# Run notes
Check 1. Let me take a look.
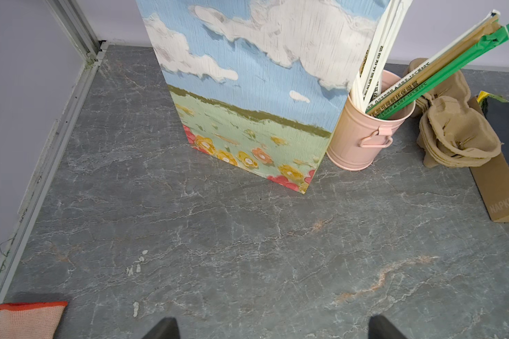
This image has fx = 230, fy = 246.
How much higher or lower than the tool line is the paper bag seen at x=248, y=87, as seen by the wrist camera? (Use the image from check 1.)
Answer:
In the wrist camera image, the vertical offset of the paper bag seen at x=248, y=87 from the gripper's pointing line is 0.078 m up.
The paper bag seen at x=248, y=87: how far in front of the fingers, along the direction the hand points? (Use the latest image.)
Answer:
Along the gripper's pointing direction, the paper bag seen at x=248, y=87 lies ahead of the fingertips by 0.198 m.
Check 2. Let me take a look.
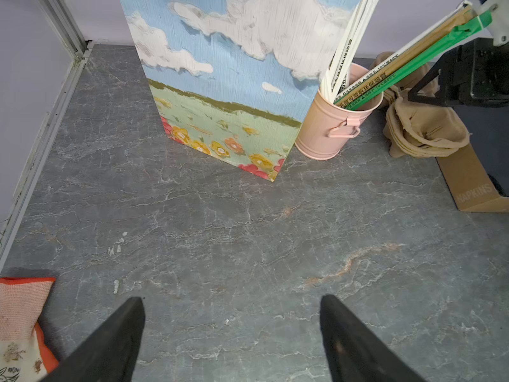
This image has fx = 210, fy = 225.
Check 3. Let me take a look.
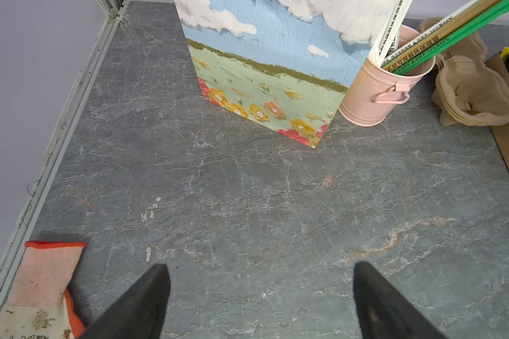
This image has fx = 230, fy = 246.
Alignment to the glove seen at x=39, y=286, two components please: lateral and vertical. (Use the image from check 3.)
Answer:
Centering the claw on the glove seen at x=39, y=286 means moving it 0.261 m left and 0.173 m down.
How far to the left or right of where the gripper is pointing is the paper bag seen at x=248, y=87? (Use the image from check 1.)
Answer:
The off-center distance of the paper bag seen at x=248, y=87 from the gripper centerline is 0.017 m left.
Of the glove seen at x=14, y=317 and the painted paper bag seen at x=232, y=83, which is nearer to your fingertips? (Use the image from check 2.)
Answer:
Looking at the glove seen at x=14, y=317 and the painted paper bag seen at x=232, y=83, the one closer to the robot's fingers is the painted paper bag.
